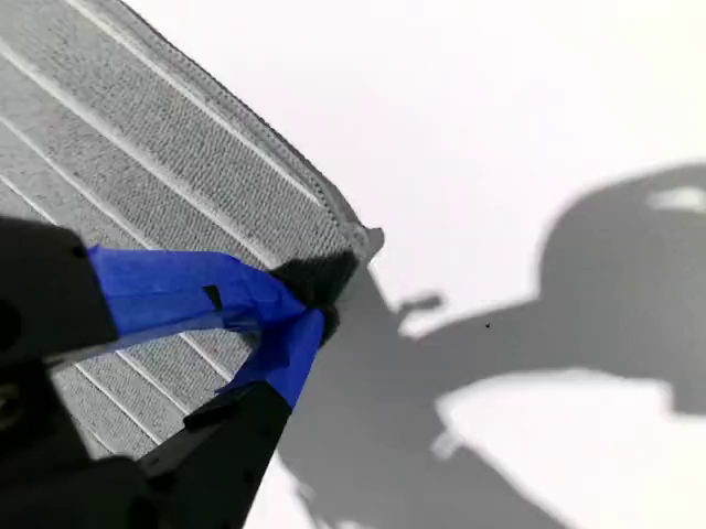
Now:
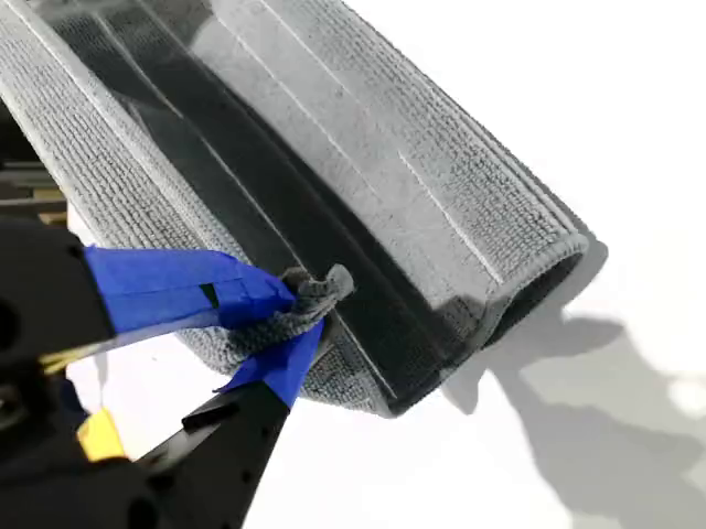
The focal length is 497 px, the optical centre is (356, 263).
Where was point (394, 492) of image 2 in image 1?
out of view
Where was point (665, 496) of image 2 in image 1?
out of view
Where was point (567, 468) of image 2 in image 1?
out of view
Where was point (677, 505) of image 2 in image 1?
out of view
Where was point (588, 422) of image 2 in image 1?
out of view
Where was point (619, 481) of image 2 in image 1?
out of view
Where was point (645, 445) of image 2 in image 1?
out of view
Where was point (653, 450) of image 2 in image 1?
out of view
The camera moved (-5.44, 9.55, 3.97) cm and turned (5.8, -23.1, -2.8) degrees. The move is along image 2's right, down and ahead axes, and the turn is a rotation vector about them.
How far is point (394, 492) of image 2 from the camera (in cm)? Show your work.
Same point in image 1: out of view, so can't triangulate
Depth ≈ 25.9 cm
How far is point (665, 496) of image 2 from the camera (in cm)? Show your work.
Same point in image 1: out of view, so can't triangulate
Depth ≈ 16.4 cm
